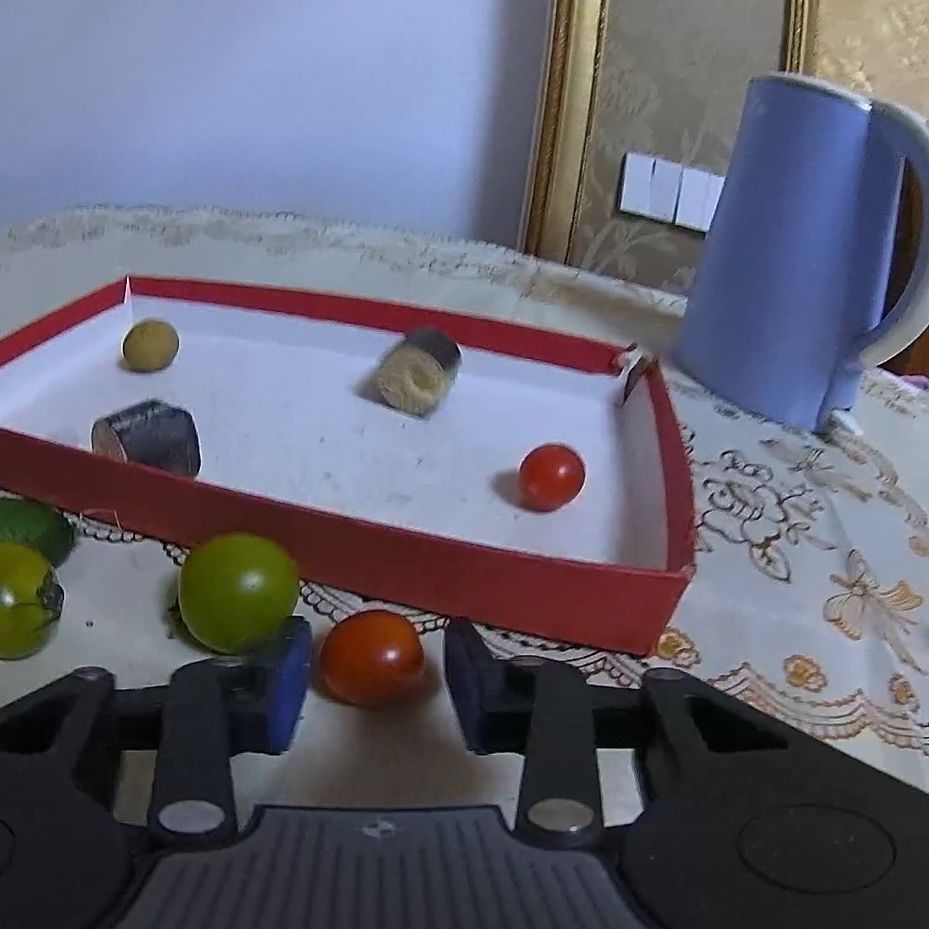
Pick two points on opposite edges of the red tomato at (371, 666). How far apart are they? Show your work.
True span ≈ 2.6 cm
Edges: (358, 613), (382, 706)
Span in the image = sqrt((382 - 358)^2 + (706 - 613)^2) = 96 px
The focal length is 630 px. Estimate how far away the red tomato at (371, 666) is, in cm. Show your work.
Distance from the camera = focal length * true span / span in the image = 630 * 2.6 / 96 = 17.1 cm
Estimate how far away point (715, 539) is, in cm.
24.5
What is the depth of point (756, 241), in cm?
33.4
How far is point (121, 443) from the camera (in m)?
0.21
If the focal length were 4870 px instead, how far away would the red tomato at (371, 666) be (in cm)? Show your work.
Distance from the camera = focal length * true span / span in the image = 4870 * 2.6 / 96 = 131.9 cm
